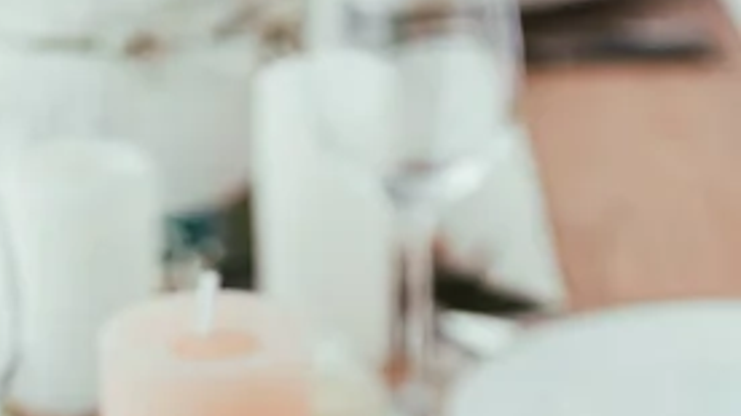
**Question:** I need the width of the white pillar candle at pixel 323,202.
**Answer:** Roughly 0.06 m

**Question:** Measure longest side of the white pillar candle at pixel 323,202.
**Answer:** Roughly 0.13 m

